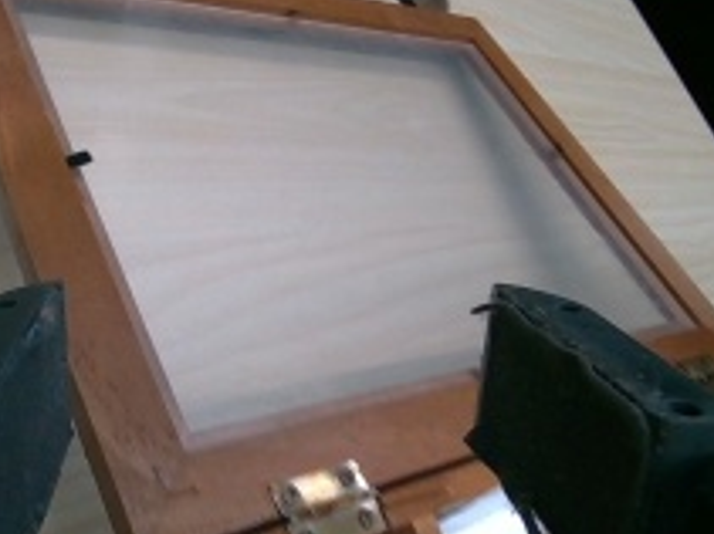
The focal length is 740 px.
point column 444, row 251-point column 641, row 444 closer to camera - Point column 641, row 444
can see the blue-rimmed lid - No
point column 414, row 25 depth (from camera) - 33.9cm
